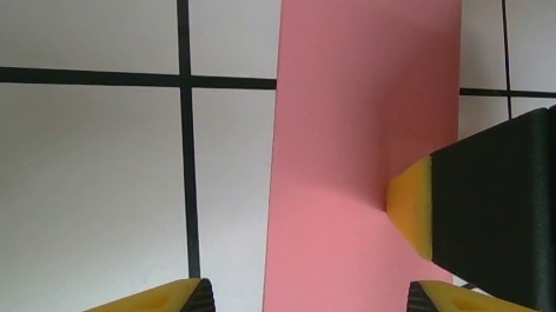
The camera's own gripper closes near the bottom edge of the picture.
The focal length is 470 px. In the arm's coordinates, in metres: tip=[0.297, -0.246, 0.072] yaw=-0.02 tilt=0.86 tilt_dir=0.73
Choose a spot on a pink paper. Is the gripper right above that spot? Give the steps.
Pink paper: pixel (368, 68)
Where the gripper would land: (176, 256)
Gap right in the picture ≈ 0.083 m
Gap up in the picture ≈ 0.070 m
Picture right, in the arm's axes = (cos(yaw), sin(yaw)) = (cos(-0.02), sin(-0.02)) = (1.000, -0.020)
Picture up, in the arm's axes = (-sin(yaw), cos(yaw)) = (0.020, 1.000)
Move = gap right × picture right + gap up × picture up = 0.083 × (1.000, -0.020) + 0.070 × (0.020, 1.000) = (0.084, 0.068) m
New position = tip + move = (0.297, -0.246) + (0.084, 0.068) = (0.381, -0.178) m
Length of the move = √(0.084² + 0.068²) = 0.108 m
Lined up (within 0.02 m)? 0.108 ≥ 0.02, so no
